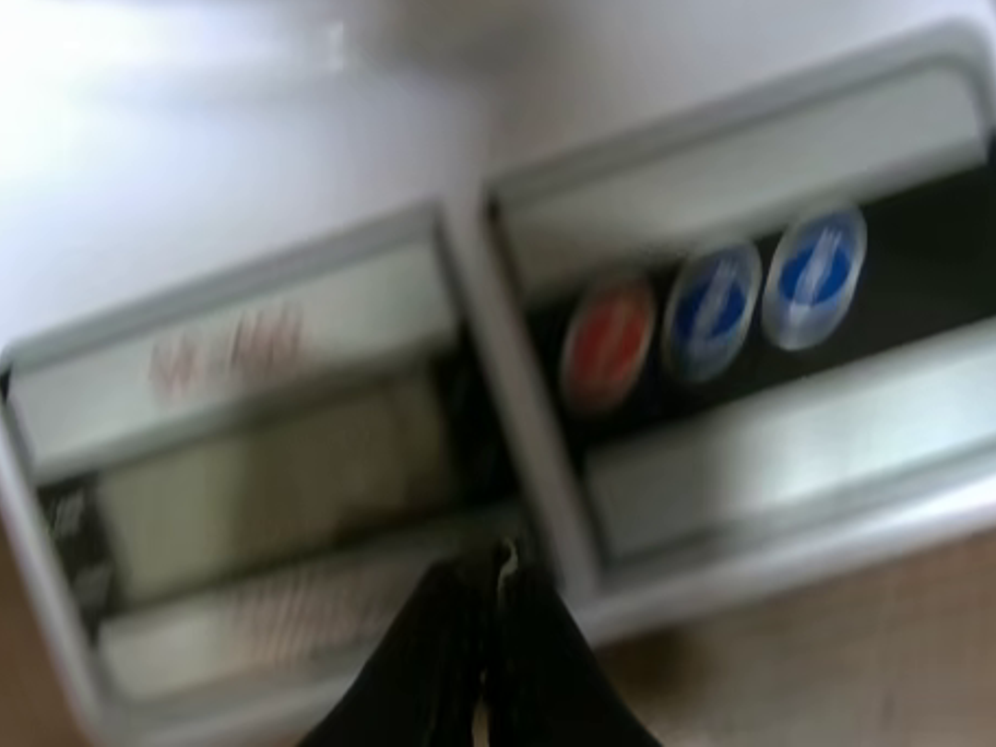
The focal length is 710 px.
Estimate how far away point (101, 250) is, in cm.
10.1
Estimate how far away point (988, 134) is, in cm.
9.2
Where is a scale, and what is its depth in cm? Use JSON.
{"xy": [610, 287], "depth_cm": 9.6}
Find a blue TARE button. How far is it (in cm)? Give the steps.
Pixel: (815, 269)
Edges: (792, 348), (833, 212)
Size in the image = √((833 − 792)² + (348 − 212)²) = 142 px
Physical size ≈ 1.9 cm
Distance = focal length × physical size ÷ size in the image = 710 × 1.9 ÷ 142 = 9.5 cm
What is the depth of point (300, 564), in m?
0.10
